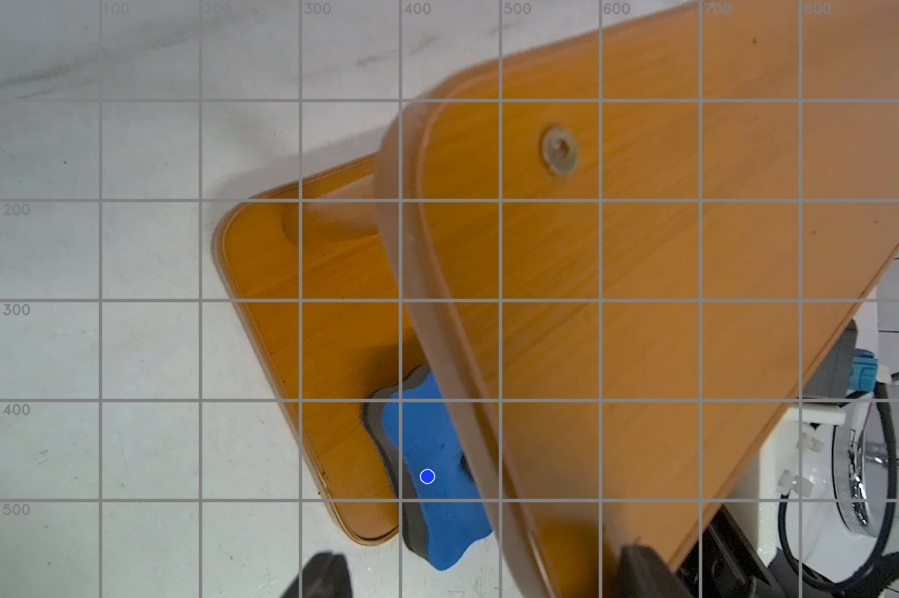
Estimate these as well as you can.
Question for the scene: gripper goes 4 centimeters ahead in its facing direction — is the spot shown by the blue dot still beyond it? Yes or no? yes
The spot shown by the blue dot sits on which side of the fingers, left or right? left
